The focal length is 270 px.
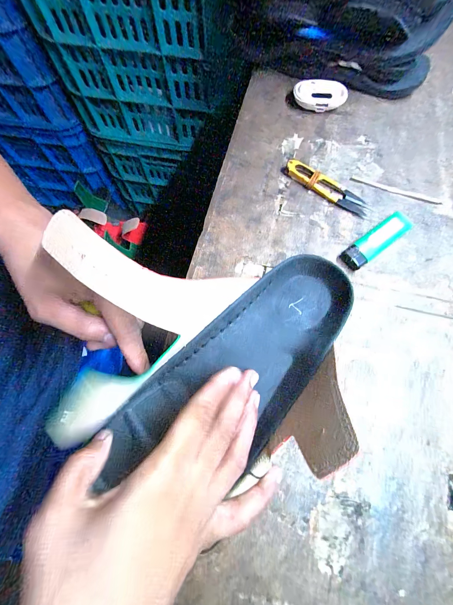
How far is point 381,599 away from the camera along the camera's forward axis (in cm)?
18.4

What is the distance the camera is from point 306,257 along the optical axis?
237 mm

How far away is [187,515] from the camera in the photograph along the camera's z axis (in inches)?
6.05

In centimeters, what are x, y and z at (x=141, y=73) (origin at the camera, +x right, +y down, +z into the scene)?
(-14.9, -40.3, 47.3)

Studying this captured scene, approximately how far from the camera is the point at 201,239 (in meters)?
0.279

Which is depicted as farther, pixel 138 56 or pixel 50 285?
pixel 138 56

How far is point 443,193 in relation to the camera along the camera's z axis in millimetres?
291

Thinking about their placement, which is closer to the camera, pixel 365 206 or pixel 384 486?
pixel 384 486

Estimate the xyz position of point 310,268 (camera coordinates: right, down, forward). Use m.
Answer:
(0.074, -0.030, 0.237)

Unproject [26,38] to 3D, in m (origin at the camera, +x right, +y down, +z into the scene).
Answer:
(-0.332, -0.438, 0.446)

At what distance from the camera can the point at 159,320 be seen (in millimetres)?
185

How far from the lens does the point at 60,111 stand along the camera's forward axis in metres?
0.556

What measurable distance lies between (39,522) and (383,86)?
509 millimetres

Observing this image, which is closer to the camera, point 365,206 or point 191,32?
point 365,206

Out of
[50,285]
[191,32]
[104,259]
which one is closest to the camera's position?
[104,259]

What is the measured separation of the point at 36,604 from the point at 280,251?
0.278 metres

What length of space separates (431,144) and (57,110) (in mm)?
668

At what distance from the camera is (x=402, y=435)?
0.216 metres

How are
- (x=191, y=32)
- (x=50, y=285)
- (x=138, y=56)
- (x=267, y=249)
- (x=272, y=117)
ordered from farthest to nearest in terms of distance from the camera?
(x=138, y=56)
(x=191, y=32)
(x=272, y=117)
(x=267, y=249)
(x=50, y=285)

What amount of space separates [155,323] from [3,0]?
0.589m

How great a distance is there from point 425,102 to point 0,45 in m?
0.671

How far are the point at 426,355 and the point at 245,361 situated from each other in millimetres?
162

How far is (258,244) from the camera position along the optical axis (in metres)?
0.277
